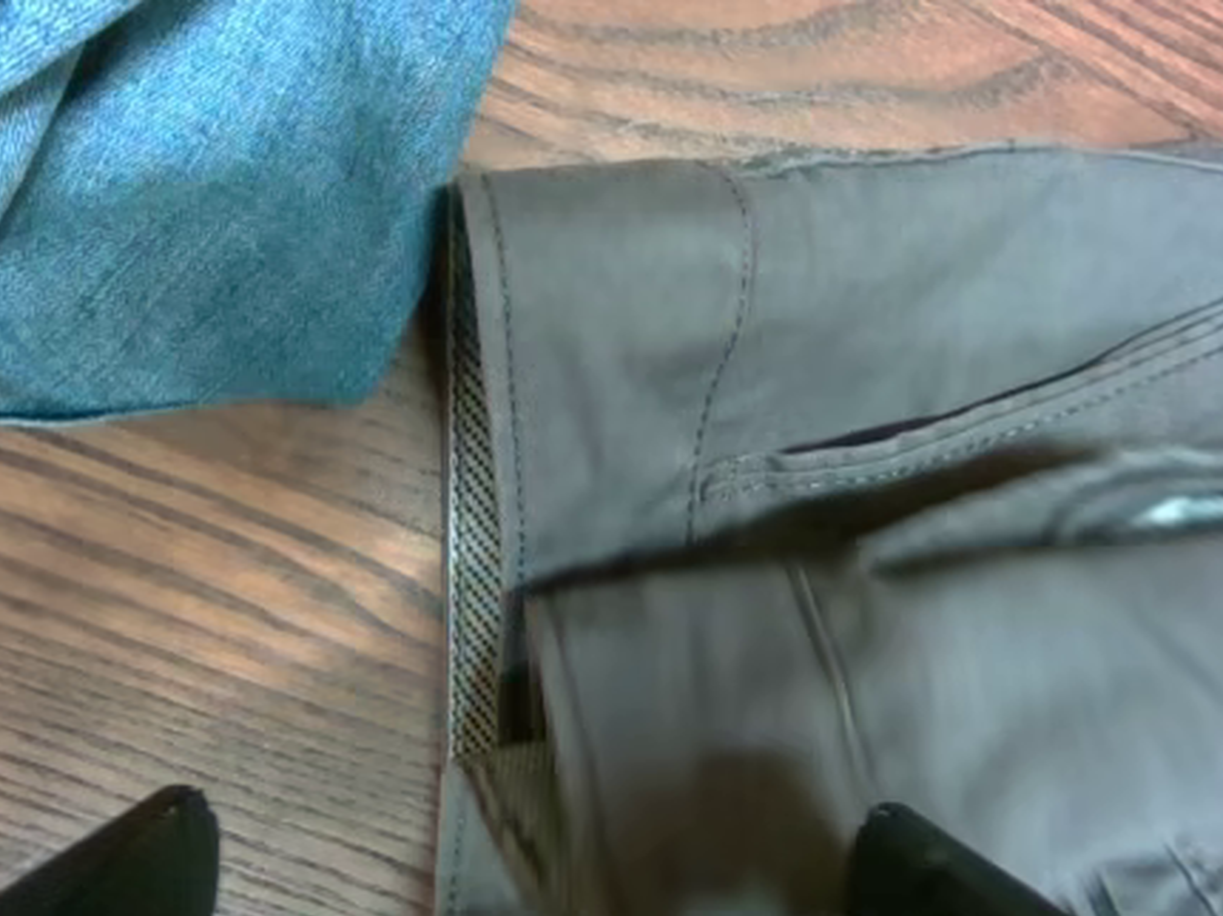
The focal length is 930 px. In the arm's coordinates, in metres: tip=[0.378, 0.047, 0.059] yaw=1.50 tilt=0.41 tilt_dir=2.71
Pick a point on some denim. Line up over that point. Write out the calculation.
Denim: at (35, 211)
Where the gripper would land: (476, 677)
Gap right in the image ≈ -0.062 m
Gap up in the image ≈ 0.072 m
Image right, in the arm's axes = (cos(yaw), sin(yaw)) = (cos(1.50), sin(1.50)) = (0.071, 0.997)
Image up, in the arm's axes = (-sin(yaw), cos(yaw)) = (-0.997, 0.071)
Move = gap right × image right + gap up × image up = -0.062 × (0.071, 0.997) + 0.072 × (-0.997, 0.071) = (-0.076, -0.057) m
Goal = tip + move = (0.378, 0.047) + (-0.076, -0.057) = (0.302, -0.010) m
Distance to move = √((-0.076)² + (-0.057)²) = 0.095 m
Lined up to begin with (within 0.02 m)? 0.095 ≥ 0.02, so no
